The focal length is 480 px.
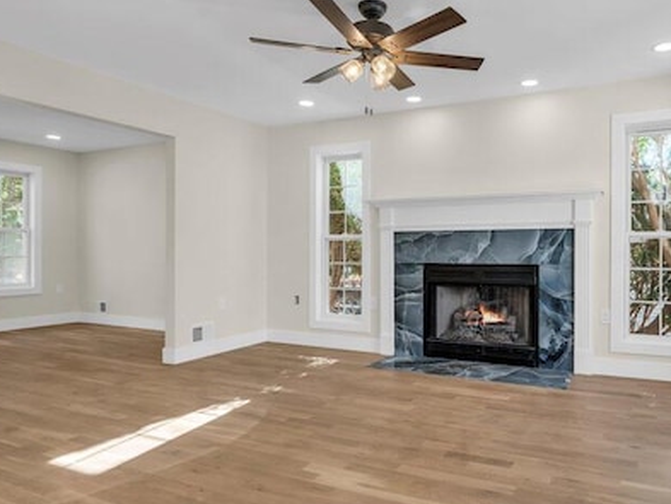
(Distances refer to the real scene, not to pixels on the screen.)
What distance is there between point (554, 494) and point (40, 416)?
3376mm

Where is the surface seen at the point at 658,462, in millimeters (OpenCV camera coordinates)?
(1727, 1127, 2291)

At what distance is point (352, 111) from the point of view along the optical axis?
205 inches

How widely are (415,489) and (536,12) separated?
2879mm

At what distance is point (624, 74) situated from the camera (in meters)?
3.74

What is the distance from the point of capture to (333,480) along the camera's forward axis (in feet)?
7.76

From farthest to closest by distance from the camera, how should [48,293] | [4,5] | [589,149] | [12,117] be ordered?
[48,293] > [12,117] > [589,149] > [4,5]

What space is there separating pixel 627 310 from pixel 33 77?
5212mm

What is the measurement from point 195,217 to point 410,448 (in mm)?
3543

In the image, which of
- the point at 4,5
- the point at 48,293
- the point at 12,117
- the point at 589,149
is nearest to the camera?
the point at 4,5

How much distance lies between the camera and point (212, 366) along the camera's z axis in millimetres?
4873

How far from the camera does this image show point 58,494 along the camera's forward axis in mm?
2445

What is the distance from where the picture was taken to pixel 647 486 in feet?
6.78

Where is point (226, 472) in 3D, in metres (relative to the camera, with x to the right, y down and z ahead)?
(-0.53, 1.13, 2.55)

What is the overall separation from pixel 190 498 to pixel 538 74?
12.7 ft

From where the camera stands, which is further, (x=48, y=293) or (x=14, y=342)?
(x=48, y=293)

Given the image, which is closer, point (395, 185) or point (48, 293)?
point (395, 185)

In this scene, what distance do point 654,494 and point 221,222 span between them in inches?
186

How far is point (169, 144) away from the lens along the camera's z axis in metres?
5.15

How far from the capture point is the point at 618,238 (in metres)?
3.91

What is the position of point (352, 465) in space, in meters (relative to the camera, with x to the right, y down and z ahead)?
(0.11, 1.13, 2.52)

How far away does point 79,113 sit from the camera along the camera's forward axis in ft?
14.3

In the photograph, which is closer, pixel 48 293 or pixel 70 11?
pixel 70 11
